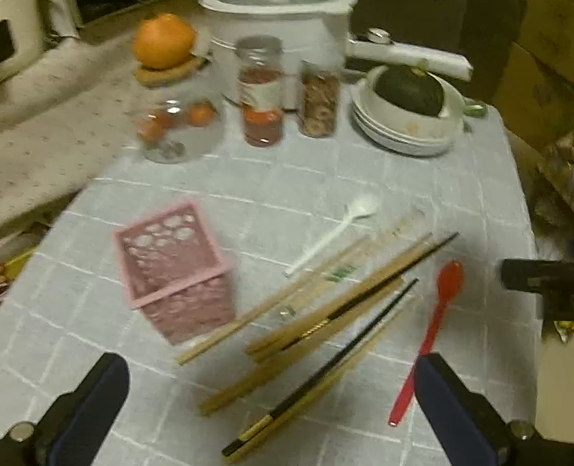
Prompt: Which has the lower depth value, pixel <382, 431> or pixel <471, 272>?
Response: Pixel <382, 431>

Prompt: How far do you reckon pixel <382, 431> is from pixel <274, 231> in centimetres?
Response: 23.4 centimeters

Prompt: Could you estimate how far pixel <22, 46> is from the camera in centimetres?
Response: 40.3 centimeters

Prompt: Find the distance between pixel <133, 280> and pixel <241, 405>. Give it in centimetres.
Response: 13.9 centimeters

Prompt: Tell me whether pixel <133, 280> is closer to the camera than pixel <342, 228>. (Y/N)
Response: Y

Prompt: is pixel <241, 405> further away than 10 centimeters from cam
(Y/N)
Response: Y

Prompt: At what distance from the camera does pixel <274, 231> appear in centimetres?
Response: 38.5 centimeters

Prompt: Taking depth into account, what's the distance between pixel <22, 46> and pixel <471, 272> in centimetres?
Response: 75.3 centimeters

